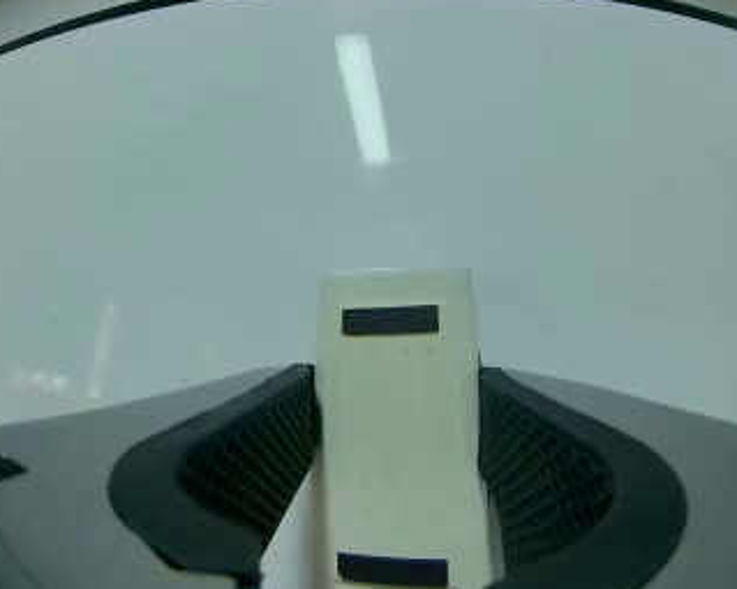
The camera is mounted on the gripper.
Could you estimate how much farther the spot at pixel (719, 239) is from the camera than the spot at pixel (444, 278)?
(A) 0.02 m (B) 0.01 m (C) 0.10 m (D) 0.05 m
A
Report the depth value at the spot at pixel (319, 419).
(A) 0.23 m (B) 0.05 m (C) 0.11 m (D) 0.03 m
C
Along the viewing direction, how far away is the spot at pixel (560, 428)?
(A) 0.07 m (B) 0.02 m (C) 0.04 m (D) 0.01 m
A
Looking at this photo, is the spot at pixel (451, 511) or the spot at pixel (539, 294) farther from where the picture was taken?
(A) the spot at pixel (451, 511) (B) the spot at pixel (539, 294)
B
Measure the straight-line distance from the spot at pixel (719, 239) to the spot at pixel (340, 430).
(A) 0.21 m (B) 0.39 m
A
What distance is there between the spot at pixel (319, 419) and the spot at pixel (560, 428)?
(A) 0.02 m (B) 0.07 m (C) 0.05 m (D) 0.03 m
B
